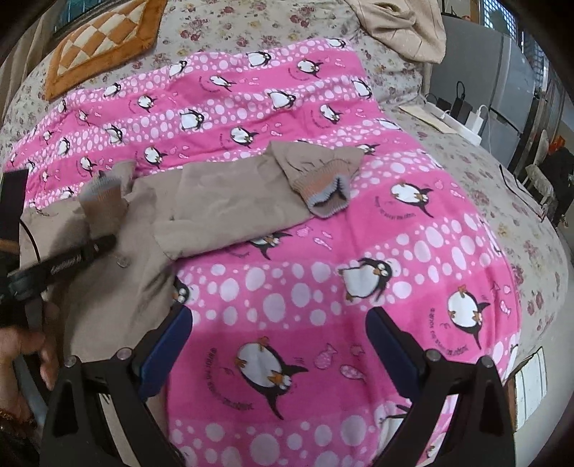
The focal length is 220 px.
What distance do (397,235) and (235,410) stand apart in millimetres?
208

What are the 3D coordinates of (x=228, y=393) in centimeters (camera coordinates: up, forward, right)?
(-10.4, 12.7, -3.4)

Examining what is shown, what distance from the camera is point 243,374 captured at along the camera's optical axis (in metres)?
0.138

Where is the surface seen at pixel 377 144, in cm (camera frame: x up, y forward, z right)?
(16.6, 30.8, 16.4)

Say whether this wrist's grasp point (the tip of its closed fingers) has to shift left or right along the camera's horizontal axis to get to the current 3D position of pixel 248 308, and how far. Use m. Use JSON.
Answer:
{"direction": "left", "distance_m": 0.025}

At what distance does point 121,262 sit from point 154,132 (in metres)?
0.310

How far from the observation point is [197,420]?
0.364ft

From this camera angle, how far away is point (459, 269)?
152 mm

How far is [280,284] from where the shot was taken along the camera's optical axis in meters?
0.190

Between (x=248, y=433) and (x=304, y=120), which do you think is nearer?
(x=248, y=433)

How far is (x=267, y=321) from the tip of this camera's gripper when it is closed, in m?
0.045

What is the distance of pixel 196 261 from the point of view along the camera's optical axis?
21.0 cm

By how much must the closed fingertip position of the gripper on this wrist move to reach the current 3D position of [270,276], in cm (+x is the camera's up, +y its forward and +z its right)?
(0.9, 6.7, -0.8)

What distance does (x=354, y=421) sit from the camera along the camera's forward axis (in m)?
0.109

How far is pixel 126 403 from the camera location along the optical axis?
0.131ft

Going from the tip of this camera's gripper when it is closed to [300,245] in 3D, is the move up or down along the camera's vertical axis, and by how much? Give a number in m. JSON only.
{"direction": "up", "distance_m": 0.036}

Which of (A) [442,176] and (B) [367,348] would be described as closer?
(B) [367,348]

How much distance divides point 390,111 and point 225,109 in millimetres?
381

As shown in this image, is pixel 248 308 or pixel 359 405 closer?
pixel 359 405

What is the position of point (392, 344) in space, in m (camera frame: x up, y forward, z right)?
(-0.042, 0.077, 0.048)

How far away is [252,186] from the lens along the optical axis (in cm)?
29.3

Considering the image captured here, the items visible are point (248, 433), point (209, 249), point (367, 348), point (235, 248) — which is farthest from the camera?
point (235, 248)

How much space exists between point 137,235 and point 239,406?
218 millimetres

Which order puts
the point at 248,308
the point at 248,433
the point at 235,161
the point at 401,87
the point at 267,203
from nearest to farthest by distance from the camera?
the point at 248,433 < the point at 248,308 < the point at 267,203 < the point at 235,161 < the point at 401,87

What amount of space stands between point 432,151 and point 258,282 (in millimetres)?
352

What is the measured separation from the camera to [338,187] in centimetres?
23.3

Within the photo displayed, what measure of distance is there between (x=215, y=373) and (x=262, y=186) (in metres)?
0.236
